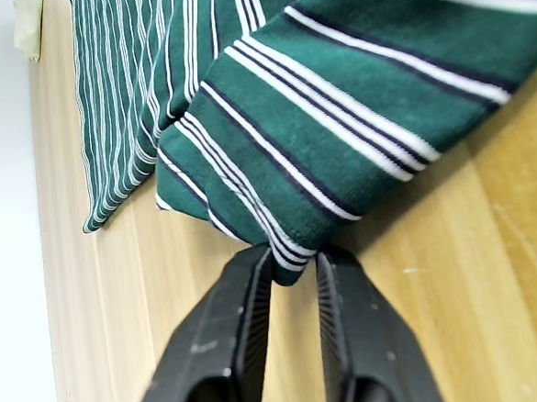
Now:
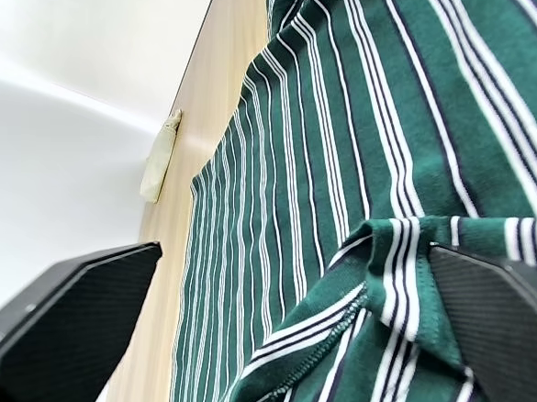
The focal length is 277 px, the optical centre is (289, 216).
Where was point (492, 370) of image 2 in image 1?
on the gripper
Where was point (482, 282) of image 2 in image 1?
on the gripper
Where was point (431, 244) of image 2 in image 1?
moved
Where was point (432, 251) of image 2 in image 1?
moved
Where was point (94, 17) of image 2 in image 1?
out of view
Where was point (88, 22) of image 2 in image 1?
out of view
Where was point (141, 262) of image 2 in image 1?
on the gripper
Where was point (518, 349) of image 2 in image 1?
on the gripper
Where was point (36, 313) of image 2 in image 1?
on the gripper
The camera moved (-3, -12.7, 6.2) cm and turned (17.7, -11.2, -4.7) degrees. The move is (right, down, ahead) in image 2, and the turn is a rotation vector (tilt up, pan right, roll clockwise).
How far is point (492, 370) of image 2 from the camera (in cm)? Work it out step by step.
Same point in image 1: it moves with the camera, so can't triangulate
Estimated depth ≈ 5.9 cm
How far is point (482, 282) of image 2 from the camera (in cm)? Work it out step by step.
Same point in image 1: it moves with the camera, so can't triangulate
Estimated depth ≈ 6.1 cm
